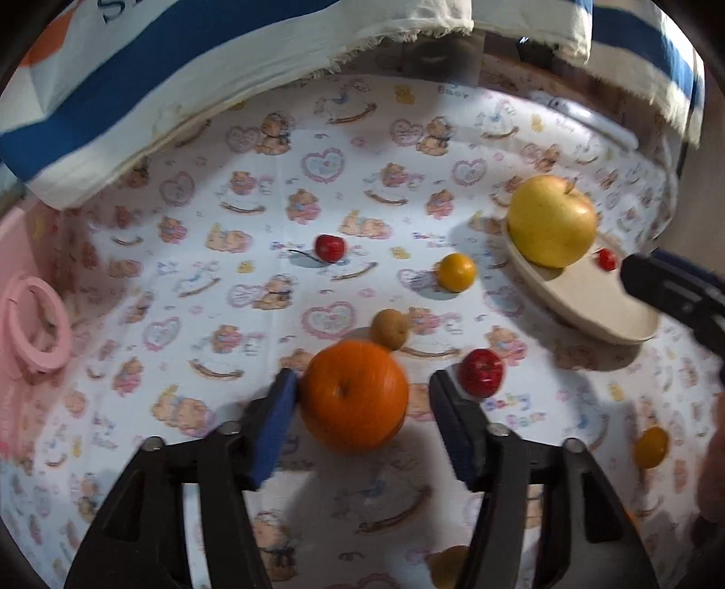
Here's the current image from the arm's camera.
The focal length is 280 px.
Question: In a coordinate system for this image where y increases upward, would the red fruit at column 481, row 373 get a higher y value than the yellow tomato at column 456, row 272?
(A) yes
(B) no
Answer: (B) no

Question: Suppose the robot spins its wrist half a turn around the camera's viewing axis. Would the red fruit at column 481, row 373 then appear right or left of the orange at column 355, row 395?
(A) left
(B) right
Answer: (A) left

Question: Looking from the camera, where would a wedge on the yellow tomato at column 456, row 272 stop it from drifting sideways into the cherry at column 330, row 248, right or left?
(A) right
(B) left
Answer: (B) left

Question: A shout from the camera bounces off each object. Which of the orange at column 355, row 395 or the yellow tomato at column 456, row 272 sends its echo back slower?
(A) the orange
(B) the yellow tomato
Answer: (B) the yellow tomato

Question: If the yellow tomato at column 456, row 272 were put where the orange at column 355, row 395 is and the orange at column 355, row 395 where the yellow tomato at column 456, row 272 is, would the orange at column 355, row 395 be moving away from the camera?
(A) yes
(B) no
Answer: (A) yes

